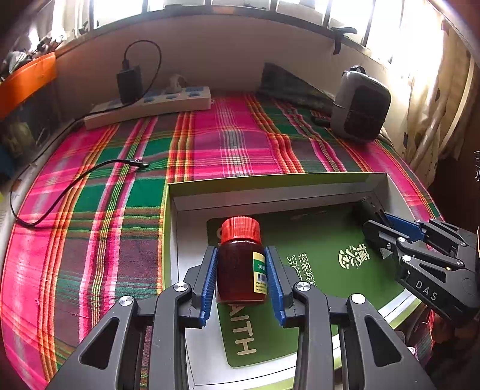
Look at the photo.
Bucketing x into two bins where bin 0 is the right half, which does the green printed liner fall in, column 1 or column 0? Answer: Column 0.
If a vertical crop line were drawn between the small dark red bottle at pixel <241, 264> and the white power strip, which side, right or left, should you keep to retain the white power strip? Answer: Left.
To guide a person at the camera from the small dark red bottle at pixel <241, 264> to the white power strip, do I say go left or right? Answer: Left.
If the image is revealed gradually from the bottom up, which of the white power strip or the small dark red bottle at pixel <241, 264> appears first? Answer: The small dark red bottle.
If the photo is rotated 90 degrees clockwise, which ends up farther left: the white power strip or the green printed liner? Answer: The green printed liner.
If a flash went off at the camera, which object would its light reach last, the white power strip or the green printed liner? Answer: The white power strip.
